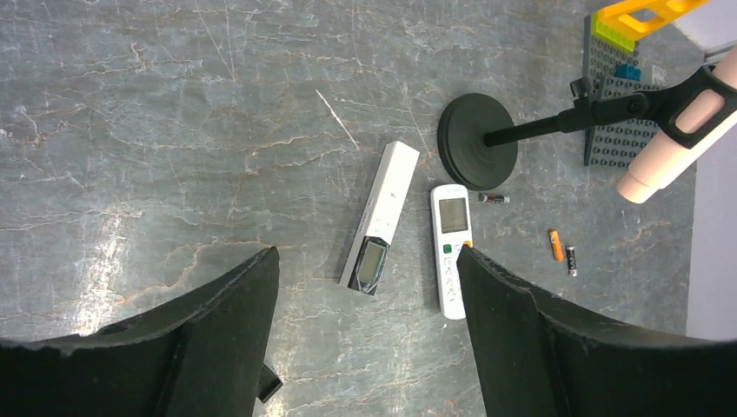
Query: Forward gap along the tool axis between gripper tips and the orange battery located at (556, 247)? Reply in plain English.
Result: Projected onto the approach axis, the distance from the fingertips to the orange battery located at (556, 247) comes to 20.1 cm.
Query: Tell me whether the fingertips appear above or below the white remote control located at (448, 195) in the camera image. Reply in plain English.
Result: In the camera image, the fingertips are below the white remote control located at (448, 195).
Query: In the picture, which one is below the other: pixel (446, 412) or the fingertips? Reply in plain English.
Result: Pixel (446, 412) appears below the fingertips in the picture.
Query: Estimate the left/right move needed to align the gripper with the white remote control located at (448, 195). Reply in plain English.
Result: For the fingers to line up with the white remote control located at (448, 195), the hand should shift 8.3 cm to the right.
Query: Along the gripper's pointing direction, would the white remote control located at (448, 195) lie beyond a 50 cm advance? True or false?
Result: False
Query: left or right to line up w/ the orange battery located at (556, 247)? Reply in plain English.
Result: With respect to the fingers, the orange battery located at (556, 247) is located on the right.
